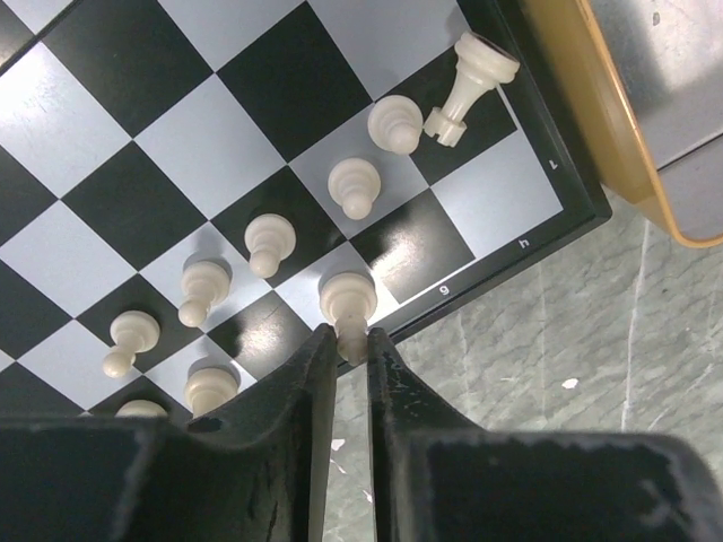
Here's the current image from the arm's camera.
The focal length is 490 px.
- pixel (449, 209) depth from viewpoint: 15.8 cm
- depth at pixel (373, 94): 14.0 cm
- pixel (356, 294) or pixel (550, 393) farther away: pixel (550, 393)
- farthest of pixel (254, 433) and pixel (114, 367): pixel (114, 367)
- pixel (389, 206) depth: 15.6 cm
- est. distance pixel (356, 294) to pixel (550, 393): 11.9 cm
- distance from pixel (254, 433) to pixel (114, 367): 10.8 cm
